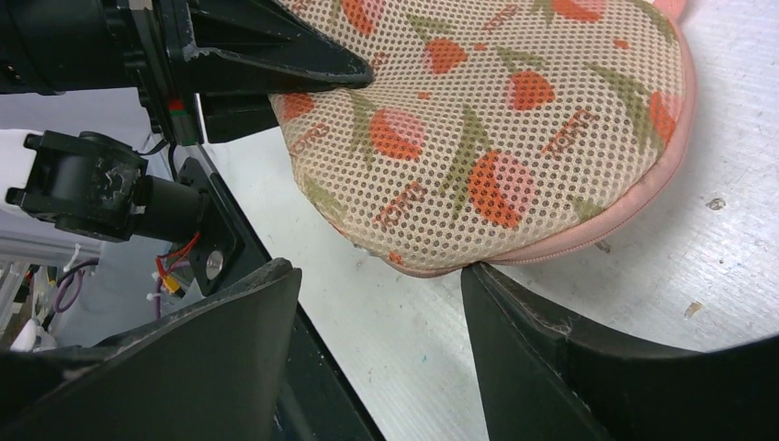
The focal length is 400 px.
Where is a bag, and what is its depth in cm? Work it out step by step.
Pixel: (504, 147)
Edge pixels: (285, 138), (687, 138)
Apparent span = 687 - 285 = 402 px
Real span ~ 15.4 cm
Distance from the camera = focal length * real span / apparent span = 400 * 15.4 / 402 = 15.3 cm
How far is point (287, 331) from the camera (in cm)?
13.8
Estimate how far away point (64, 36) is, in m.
0.153
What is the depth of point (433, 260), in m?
0.143
